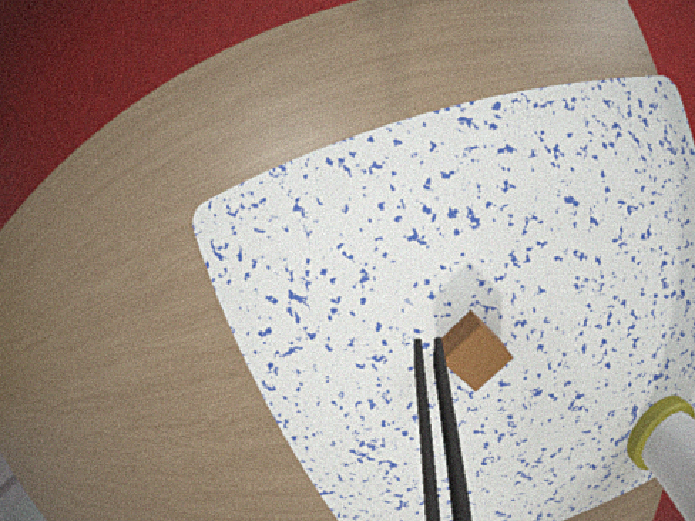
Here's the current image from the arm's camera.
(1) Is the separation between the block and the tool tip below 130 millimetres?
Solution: yes
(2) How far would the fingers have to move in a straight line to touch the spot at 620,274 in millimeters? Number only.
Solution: 208
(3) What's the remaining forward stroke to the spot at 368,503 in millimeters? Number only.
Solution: 41
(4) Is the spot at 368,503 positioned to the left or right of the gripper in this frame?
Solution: left
